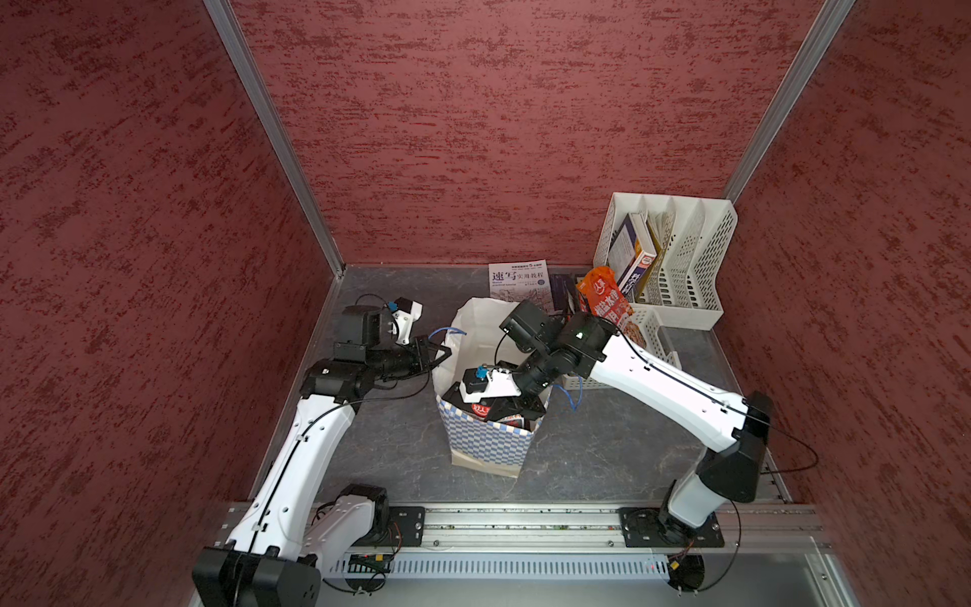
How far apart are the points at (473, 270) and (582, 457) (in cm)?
66.2
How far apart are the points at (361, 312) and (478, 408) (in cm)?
25.2
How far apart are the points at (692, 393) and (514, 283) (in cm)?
76.1
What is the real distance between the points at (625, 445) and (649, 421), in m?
0.10
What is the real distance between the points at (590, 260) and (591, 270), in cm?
31.1
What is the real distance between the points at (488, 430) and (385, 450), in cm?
34.9
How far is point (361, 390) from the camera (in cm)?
52.4
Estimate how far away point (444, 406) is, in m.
0.64
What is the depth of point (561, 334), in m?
0.52
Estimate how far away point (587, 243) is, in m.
1.20
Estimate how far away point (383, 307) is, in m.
0.67
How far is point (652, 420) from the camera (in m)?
0.91
